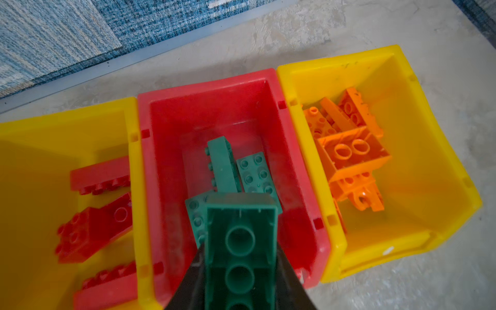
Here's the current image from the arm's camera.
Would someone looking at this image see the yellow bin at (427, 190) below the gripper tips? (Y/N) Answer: N
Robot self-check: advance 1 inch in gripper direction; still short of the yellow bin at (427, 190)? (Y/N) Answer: Y
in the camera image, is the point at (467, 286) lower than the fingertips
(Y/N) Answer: Y
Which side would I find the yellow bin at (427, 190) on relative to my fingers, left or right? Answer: right
